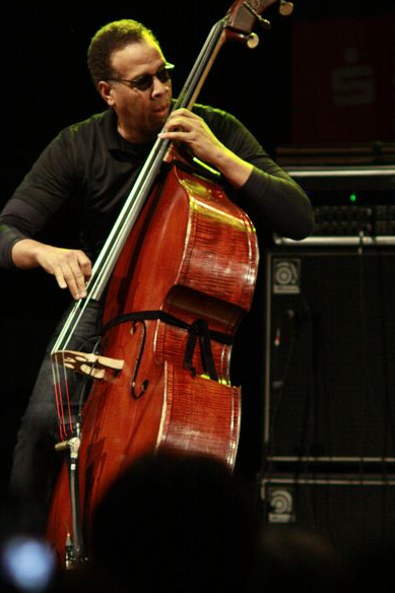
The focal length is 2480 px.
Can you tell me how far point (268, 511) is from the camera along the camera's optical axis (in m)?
8.91

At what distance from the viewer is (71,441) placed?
6.19 m

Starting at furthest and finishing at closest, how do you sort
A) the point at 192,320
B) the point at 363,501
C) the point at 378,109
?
the point at 378,109 > the point at 363,501 > the point at 192,320

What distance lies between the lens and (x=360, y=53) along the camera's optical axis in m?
12.1

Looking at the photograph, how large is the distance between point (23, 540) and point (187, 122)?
14.5 ft

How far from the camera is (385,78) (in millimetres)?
12004

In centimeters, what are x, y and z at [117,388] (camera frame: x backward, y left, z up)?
(-621, 20, -23)

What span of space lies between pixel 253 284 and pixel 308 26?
19.6 feet

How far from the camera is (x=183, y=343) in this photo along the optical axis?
6223 millimetres

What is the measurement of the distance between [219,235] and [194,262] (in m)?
0.16

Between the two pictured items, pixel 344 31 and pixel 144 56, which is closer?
pixel 144 56

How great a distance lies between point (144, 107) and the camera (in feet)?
23.6

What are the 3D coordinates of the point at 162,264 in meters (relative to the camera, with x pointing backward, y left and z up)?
(-6.35, 0.09, 0.08)

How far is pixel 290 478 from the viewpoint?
8930 millimetres

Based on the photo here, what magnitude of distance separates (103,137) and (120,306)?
1055 millimetres

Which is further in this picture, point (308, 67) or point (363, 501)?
point (308, 67)

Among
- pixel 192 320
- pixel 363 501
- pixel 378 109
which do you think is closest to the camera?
pixel 192 320

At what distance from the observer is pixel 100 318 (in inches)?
270

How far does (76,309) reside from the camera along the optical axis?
6587 mm

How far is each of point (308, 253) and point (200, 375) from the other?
2.98 meters

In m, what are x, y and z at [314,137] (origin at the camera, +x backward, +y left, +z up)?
(-12.26, -0.58, 0.78)

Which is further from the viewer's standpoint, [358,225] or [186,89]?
[358,225]

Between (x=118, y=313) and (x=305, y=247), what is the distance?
107 inches
